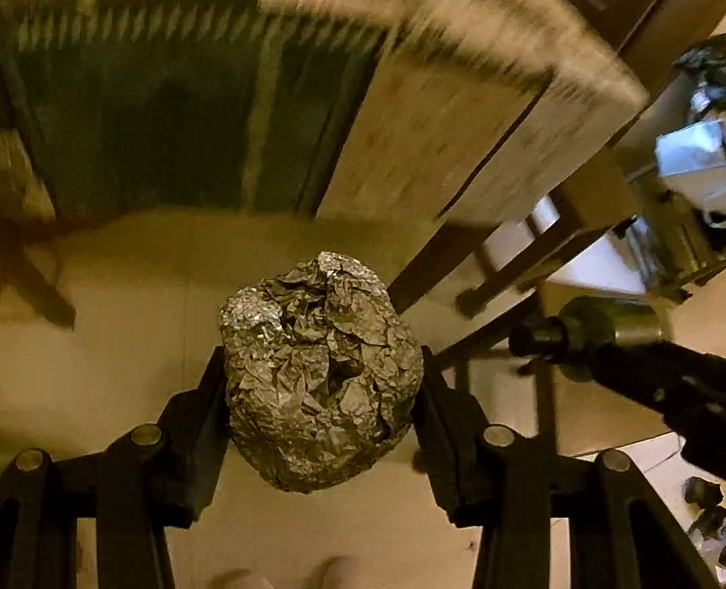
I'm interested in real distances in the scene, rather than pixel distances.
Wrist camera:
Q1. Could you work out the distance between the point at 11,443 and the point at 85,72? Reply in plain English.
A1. My estimate is 75.7 centimeters.

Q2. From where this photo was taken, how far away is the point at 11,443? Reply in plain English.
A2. About 53.6 centimeters.

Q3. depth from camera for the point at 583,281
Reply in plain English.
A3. I'd say 117.1 centimeters.

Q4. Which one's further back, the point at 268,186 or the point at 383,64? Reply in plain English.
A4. I'd go with the point at 268,186.

